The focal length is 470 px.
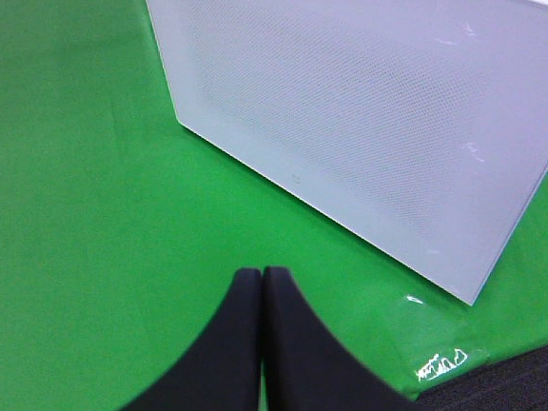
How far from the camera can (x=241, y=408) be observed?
6.4 centimetres

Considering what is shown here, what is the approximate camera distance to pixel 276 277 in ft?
0.365

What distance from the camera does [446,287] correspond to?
0.373 m

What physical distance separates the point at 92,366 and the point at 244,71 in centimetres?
25.9

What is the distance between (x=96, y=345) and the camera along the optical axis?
37.4 centimetres

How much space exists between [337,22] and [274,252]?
20.7cm

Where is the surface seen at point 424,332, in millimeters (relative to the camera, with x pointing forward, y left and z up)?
(366, -114, -96)

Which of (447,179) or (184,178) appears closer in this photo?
(447,179)

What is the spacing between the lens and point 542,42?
0.690 ft

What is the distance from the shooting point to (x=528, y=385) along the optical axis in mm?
344

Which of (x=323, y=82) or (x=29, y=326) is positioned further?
(x=29, y=326)

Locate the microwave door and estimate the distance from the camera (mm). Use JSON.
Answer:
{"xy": [360, 116], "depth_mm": 320}

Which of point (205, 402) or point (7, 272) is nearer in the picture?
point (205, 402)

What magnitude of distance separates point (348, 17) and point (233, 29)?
0.112 m

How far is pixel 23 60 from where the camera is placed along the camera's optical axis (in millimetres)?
631

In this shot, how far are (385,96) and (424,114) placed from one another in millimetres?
27

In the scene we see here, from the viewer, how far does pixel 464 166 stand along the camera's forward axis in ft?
0.934

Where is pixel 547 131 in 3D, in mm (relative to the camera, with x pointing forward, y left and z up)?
(234, -134, 36)
